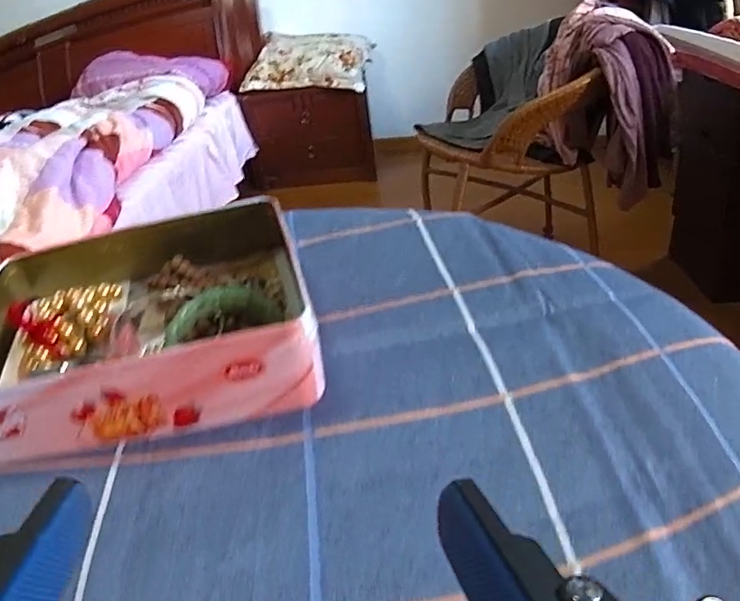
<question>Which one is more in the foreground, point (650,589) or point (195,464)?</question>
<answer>Point (650,589) and point (195,464) differ in depth, and the closer of them is point (650,589).</answer>
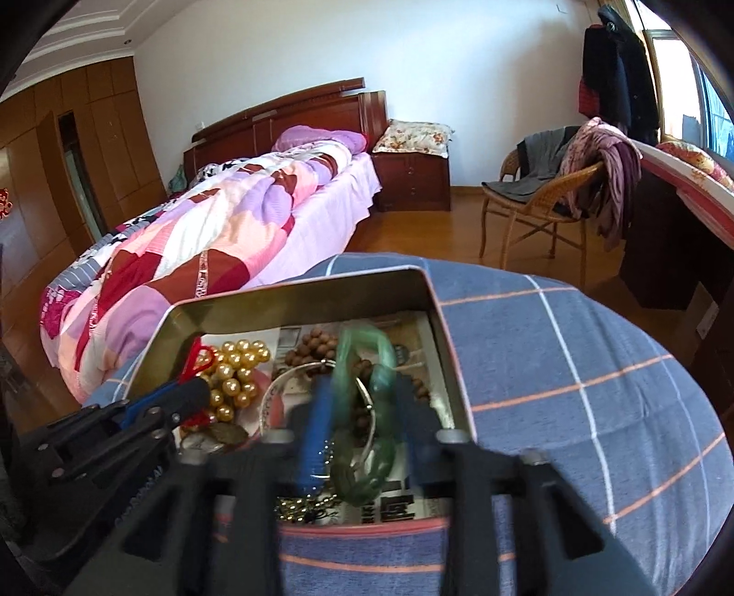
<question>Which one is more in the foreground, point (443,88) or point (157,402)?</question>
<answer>Point (443,88) and point (157,402) differ in depth, and the closer of them is point (157,402).</answer>
